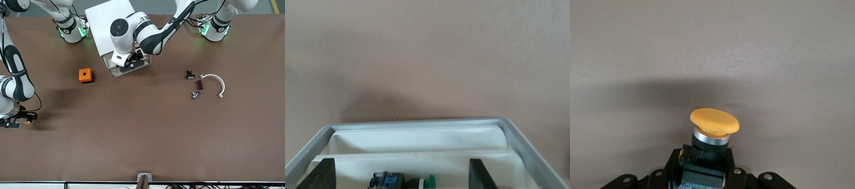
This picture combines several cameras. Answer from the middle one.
Input: Tell me how the hand must move, in its own frame, to be at the green cap at 430,182. (Unit: inches) Digits only. Positive means right and down and forward.
Output: (1.1, 2.3, 3.7)
